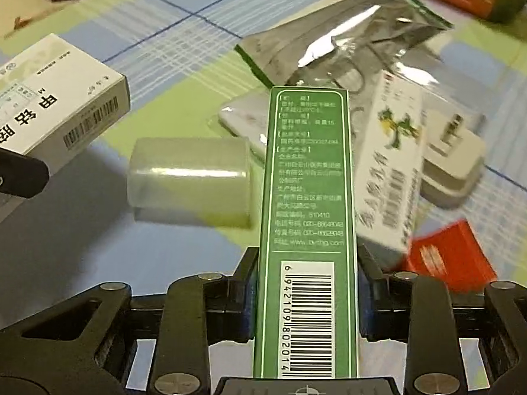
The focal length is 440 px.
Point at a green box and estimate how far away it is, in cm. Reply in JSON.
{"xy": [305, 335], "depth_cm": 10.3}
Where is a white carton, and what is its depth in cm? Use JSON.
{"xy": [52, 100], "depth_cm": 18.9}
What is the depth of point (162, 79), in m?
0.352
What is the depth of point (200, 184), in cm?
25.2
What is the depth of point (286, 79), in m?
0.347
